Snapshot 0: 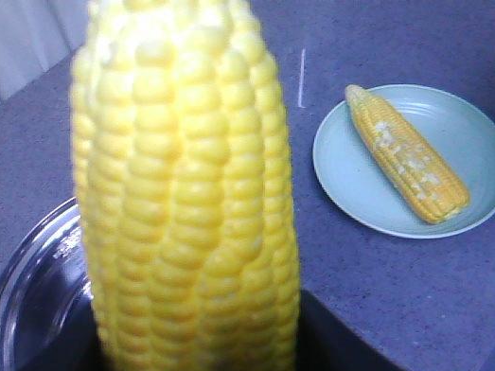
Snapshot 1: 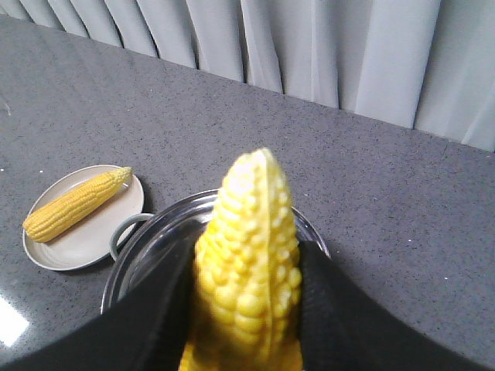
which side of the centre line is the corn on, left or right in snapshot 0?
Right

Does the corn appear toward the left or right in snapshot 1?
Left

